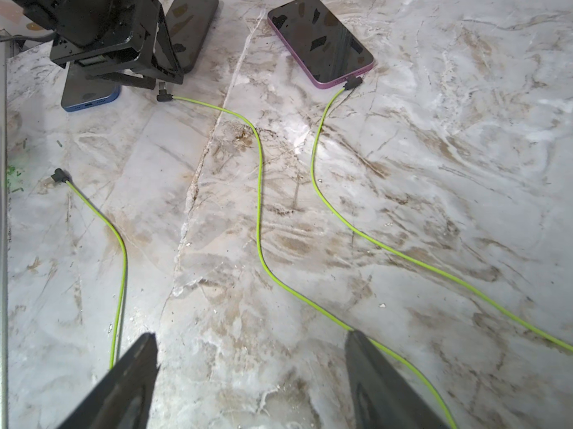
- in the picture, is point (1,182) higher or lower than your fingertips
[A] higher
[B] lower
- A
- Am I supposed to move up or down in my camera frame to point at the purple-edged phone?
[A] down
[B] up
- B
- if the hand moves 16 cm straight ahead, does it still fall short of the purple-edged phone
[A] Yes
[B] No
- A
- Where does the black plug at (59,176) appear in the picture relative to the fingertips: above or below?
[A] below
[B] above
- B
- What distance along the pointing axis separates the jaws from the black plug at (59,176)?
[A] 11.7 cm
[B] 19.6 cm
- B
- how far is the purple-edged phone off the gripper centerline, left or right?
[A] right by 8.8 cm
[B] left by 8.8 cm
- A
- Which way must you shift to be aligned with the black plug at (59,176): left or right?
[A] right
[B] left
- B
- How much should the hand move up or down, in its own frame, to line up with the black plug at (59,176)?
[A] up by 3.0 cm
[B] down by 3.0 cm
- B
